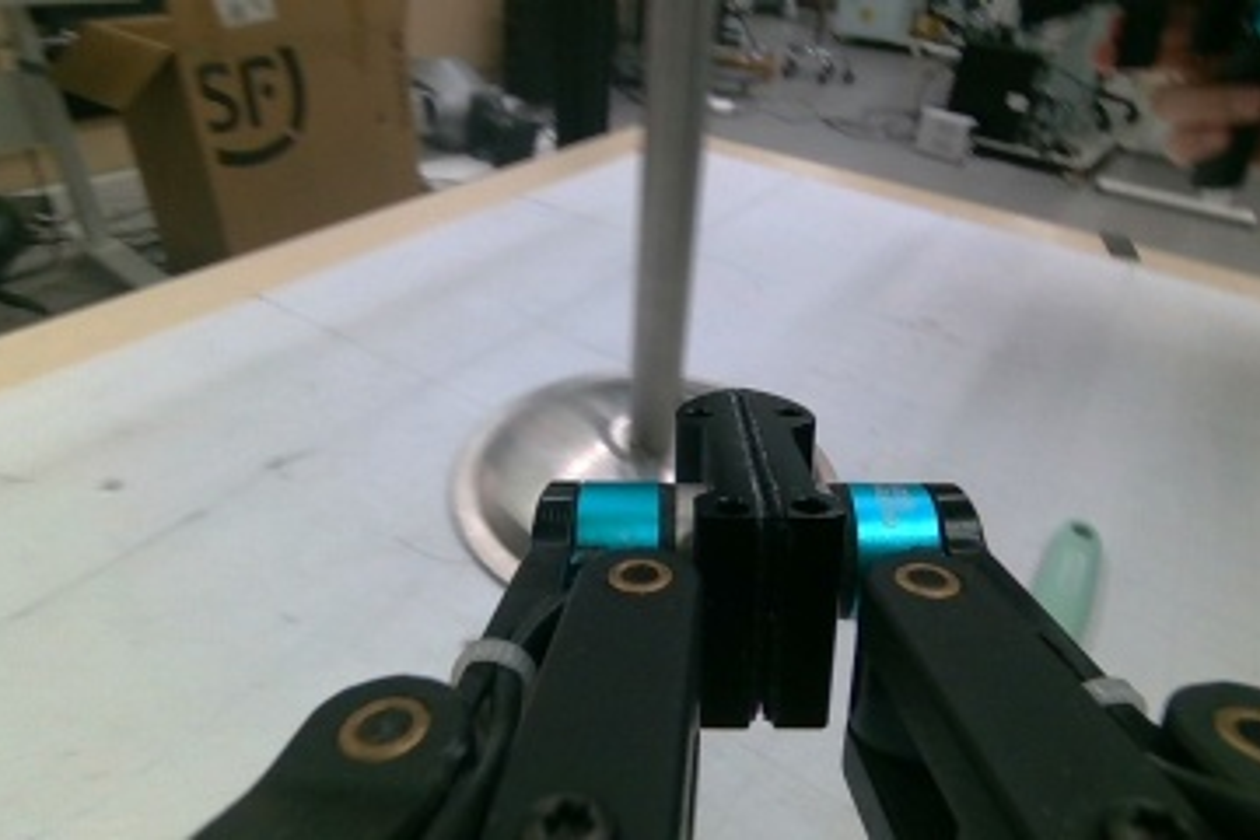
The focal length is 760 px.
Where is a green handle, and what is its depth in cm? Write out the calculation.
Position in the image: (1072, 575)
Opposite edges: (1038, 571), (1095, 585)
Size in pixels = √((1095 − 1038)² + (585 − 571)²) = 59 px
True size ≈ 2.0 cm
Distance = focal length × true size ÷ size in pixels = 760 × 2.0 ÷ 59 = 25.8 cm
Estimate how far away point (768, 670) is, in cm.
8.0
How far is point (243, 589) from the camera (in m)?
0.240
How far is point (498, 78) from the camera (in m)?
3.239
